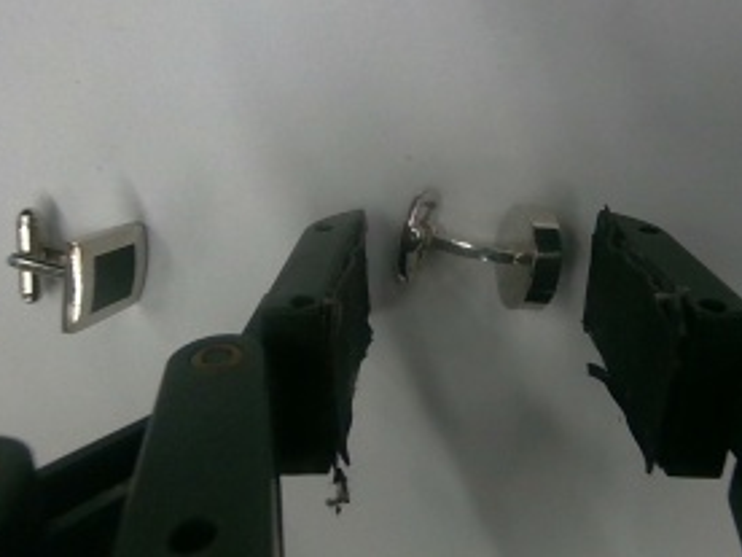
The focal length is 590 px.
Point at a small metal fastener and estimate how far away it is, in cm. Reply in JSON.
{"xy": [528, 254], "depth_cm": 10.0}
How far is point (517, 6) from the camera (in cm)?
10.0
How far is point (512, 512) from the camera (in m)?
0.130
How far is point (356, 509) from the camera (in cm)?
12.8
